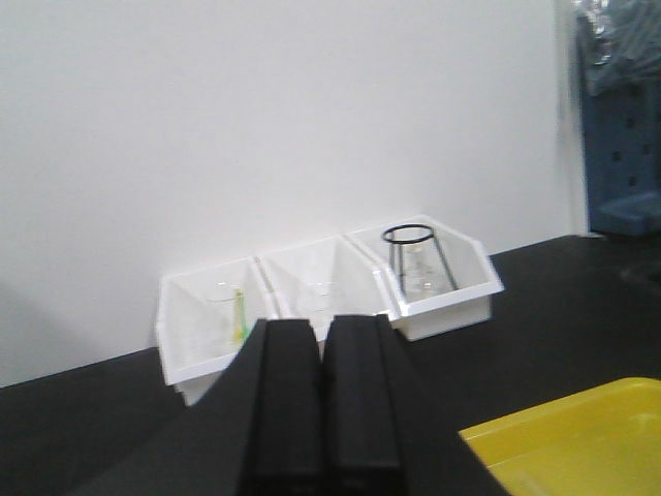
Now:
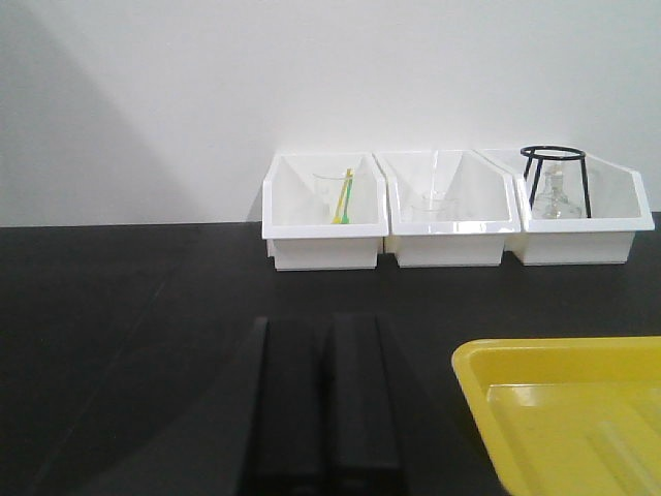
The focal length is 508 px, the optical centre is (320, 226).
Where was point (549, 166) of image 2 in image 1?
[409, 246]
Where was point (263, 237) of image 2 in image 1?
[169, 381]
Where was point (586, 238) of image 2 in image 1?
[452, 307]
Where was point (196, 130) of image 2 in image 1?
[75, 274]
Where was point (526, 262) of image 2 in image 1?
[411, 339]
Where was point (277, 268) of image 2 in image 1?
[187, 405]
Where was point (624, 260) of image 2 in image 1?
[486, 317]
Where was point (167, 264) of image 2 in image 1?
[72, 428]
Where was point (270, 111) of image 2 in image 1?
[148, 239]
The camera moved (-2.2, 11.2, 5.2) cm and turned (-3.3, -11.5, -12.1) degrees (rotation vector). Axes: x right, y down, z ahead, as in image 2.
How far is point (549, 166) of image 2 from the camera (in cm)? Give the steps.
In image 1: (409, 246)
Lens distortion: small
With the camera's turn undone = (409, 246) rotated by (3.3, 11.5, 12.1) degrees = (515, 248)
Parallax in y = 248 - 166 = 82 px
Pixels from centre = 248 - 226 = 22 px
Depth = (focal length × move down - pixels from centre × move ahead) / parallax = (508 × 11.2 - 22 × 5.2) / 82 = (5689.6 - 114.4) / 82 = 5575.2 / 82 = 68.0 cm
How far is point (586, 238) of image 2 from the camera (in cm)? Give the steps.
In image 1: (452, 307)
Lens distortion: small
With the camera's turn undone = (452, 307) rotated by (3.3, 11.5, 12.1) degrees = (547, 321)
Parallax in y = 321 - 238 = 83 px
Pixels from centre = 321 - 226 = 95 px
Depth = (focal length × move down - pixels from centre × move ahead) / parallax = (508 × 11.2 - 95 × 5.2) / 83 = (5689.6 - 494) / 83 = 5195.6 / 83 = 62.6 cm
